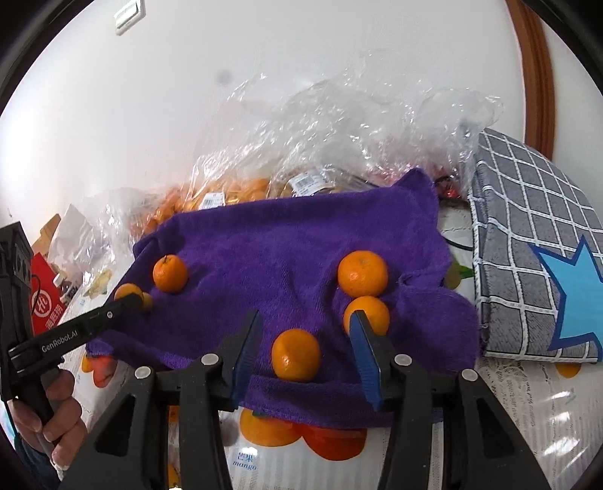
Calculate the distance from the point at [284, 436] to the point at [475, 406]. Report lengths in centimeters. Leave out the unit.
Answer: 11.5
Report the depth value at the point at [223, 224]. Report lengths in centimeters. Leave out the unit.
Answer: 29.5
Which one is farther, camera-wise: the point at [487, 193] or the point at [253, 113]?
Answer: point at [253, 113]
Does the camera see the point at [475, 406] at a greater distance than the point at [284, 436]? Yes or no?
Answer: No.
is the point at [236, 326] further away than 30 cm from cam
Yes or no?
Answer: No.
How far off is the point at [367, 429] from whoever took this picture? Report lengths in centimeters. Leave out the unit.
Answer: 10.7
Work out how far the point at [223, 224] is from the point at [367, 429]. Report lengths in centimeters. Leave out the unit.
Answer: 28.0
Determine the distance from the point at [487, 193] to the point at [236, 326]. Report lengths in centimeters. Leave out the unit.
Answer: 27.1
